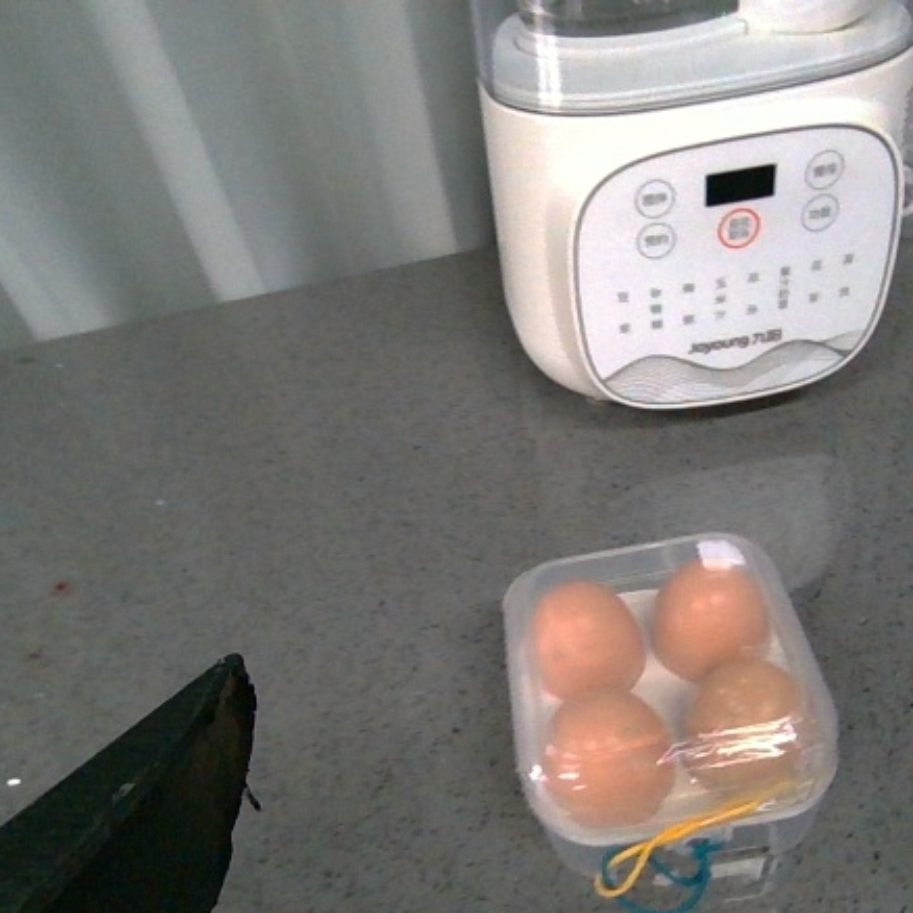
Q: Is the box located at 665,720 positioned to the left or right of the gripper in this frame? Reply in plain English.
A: The box located at 665,720 is positioned to the gripper's right.
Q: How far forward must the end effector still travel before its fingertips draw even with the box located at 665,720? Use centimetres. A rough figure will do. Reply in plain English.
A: The forward offset of the box located at 665,720 from the gripper's fingertips along the approach axis is 12 cm.
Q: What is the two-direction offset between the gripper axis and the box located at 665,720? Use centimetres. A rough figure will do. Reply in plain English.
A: In gripper coordinates, pointing the fingers straight at the box located at 665,720 calls for a shift of 4 cm to the right and 12 cm down.
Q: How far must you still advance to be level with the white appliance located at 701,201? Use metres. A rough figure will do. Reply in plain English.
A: The approach depth from the fingertips to the white appliance located at 701,201 is about 0.31 m.
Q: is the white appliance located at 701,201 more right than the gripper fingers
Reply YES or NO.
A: YES.
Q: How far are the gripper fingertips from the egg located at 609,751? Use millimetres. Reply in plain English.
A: The egg located at 609,751 is located 163 mm from the end effector's fingertips.
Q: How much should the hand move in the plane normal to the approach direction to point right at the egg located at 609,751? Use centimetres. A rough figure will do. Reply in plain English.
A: The alignment correction needed for the egg located at 609,751 in the gripper frame is 2 cm to the right and 12 cm down.
